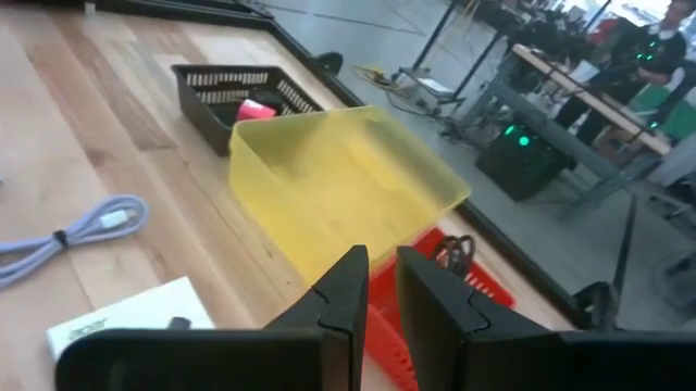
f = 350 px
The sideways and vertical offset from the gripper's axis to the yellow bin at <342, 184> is 0.02 metres left and 0.09 metres down.
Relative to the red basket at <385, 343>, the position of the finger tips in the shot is higher.
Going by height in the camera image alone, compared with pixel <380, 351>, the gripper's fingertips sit higher.
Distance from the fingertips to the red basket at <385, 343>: 0.19 metres.
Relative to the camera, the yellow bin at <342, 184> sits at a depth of 0.46 metres.
